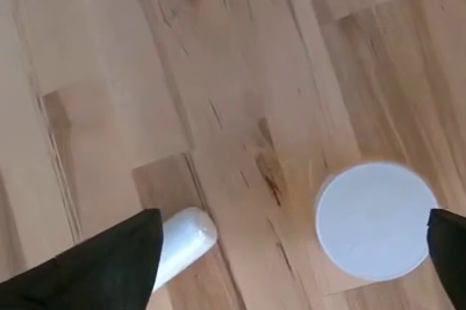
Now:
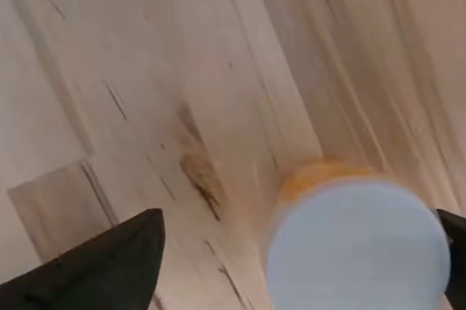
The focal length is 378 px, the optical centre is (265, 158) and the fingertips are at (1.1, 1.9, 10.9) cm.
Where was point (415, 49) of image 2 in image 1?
[439, 88]
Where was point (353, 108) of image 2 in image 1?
[389, 129]
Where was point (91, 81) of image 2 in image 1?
[199, 98]
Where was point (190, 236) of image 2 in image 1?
[255, 215]
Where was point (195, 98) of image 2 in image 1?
[271, 113]
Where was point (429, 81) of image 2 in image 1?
[449, 113]
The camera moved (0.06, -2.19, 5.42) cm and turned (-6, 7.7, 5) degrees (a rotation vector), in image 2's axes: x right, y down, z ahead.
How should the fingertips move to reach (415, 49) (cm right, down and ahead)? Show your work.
Same point in image 1: (439, 88)
Lens distortion: small
With the camera's turn undone = (439, 88) rotated by (6, -7.7, -5) degrees = (376, 38)
Shift in x = 376 − 415 = -39 px
Pixels from centre = 376 − 265 = 111 px
Depth = (focal length × move right − pixels from centre × move ahead) ÷ shift = (378 × 0.06 − 111 × 5.42) ÷ (-39) = (22.68 − 601.62) ÷ (-39) = -578.94 ÷ (-39) = 14.8 cm
Right of the camera = (x − centre x) × depth ÷ focal length = (415 − 265) × 14.8 ÷ 378 = 5.9 cm
Down from the camera = (y − centre y) × depth ÷ focal length = (49 − 158) × 14.8 ÷ 378 = -4.3 cm
From the fingertips = (right, down, depth) − fingertips = (5.9, -4.3, 14.8) − (1.1, 1.9, 10.9) = (4.8, -6.2, 3.9) cm
Would the fingertips close on that exact spot? no
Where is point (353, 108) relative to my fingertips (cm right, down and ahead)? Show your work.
Same point in image 1: (389, 129)
Lens distortion: small
With the camera's turn undone = (389, 129) rotated by (6, -7.7, -5) degrees = (332, 82)
Shift in y = 82 − 108 = -26 px
Pixels from centre = 82 − 158 = -76 px
Depth = (focal length × move down − pixels from centre × move ahead) ÷ shift = (378 × (-2.19) − (-76) × 5.42) ÷ (-26) = (-827.82 − (-411.92)) ÷ (-26) = -415.9 ÷ (-26) = 16.0 cm
Right of the camera = (x − centre x) × depth ÷ focal length = (353 − 265) × 16.0 ÷ 378 = 3.7 cm
Down from the camera = (y − centre y) × depth ÷ focal length = (108 − 158) × 16.0 ÷ 378 = -2.1 cm
From the fingertips = (right, down, depth) − fingertips = (3.7, -2.1, 16.0) − (1.1, 1.9, 10.9) = (2.6, -4.0, 5.1) cm
Would the fingertips close on that exact spot? no
